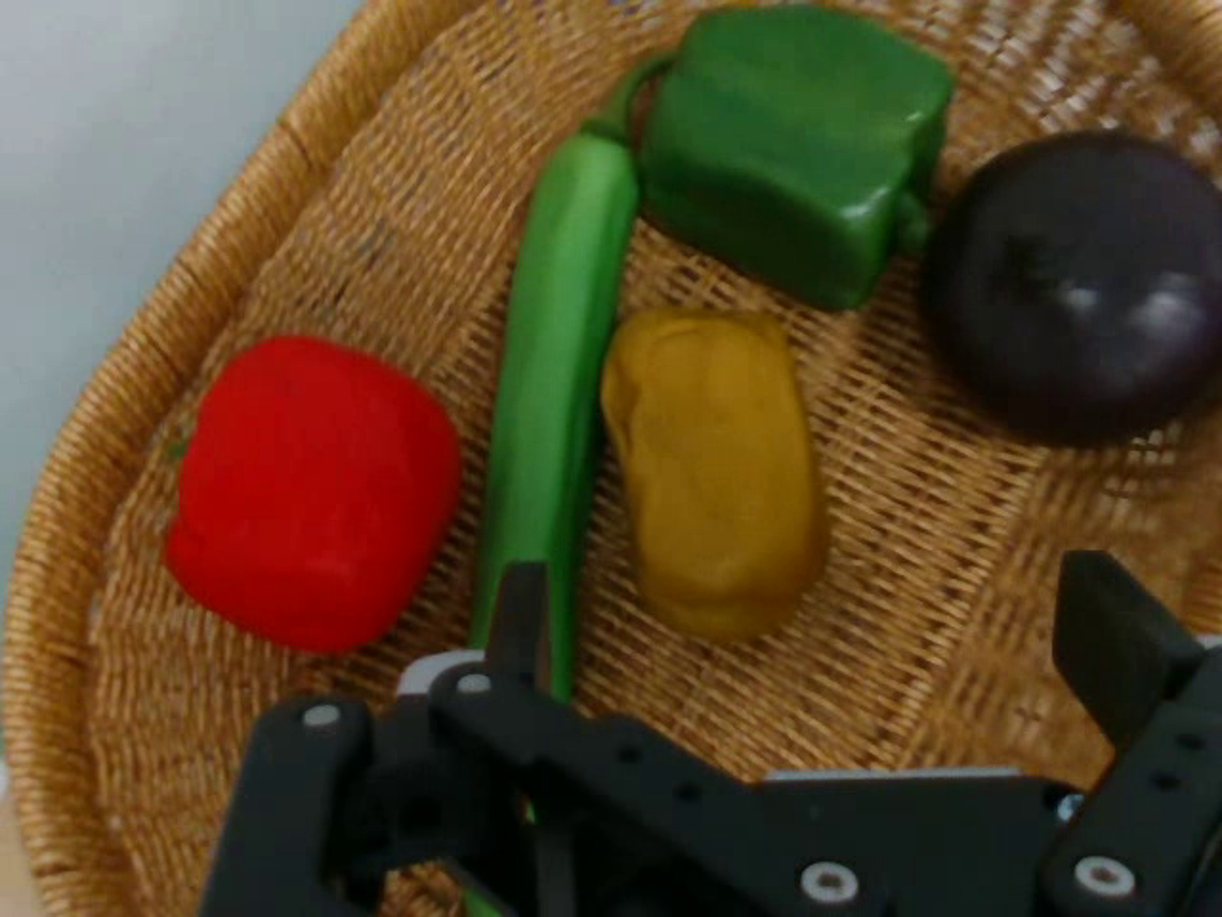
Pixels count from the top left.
<question>Is this statement true or false: the glossy red pepper at (x=306, y=488) is not to the left of the blocky green pepper at (x=802, y=144)?</question>
<answer>false</answer>
<question>If something were placed exactly halfway between the long smooth green pod and the blocky green pepper at (x=802, y=144), would it appear to the right of the long smooth green pod?</question>
<answer>yes</answer>
<question>If this shot were displayed mirrored, like a selfie preview, is the long smooth green pod on the right or left of the glossy red pepper at (x=306, y=488)?</question>
<answer>left</answer>
